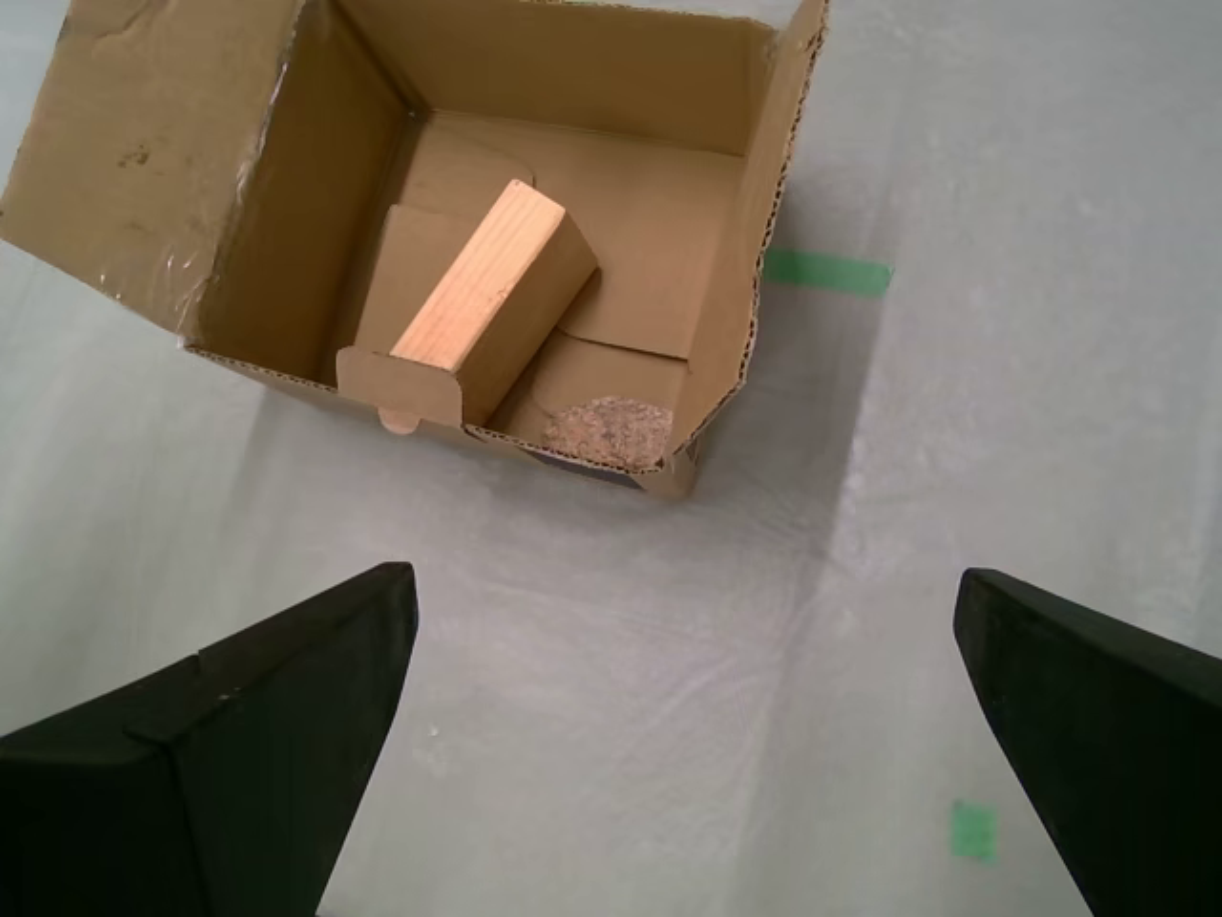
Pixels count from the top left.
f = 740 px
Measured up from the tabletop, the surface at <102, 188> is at 143mm.
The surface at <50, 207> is 153mm above the tabletop.
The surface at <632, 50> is 79mm above the tabletop.
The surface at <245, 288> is 83mm above the tabletop.
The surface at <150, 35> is 144mm above the tabletop.
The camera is 391mm above the tabletop.
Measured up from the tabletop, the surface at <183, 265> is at 116mm.
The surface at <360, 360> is 120mm above the tabletop.
